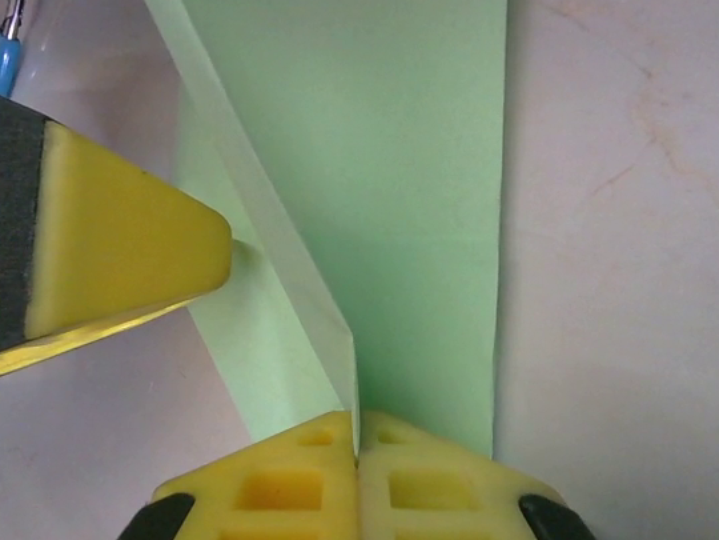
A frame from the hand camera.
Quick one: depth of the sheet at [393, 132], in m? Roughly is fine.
0.10
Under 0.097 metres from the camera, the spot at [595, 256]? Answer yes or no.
yes
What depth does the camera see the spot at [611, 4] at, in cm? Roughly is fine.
8
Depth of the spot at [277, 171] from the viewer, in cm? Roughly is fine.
12
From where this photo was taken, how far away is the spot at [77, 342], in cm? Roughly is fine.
11
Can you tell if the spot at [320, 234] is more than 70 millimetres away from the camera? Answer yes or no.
yes
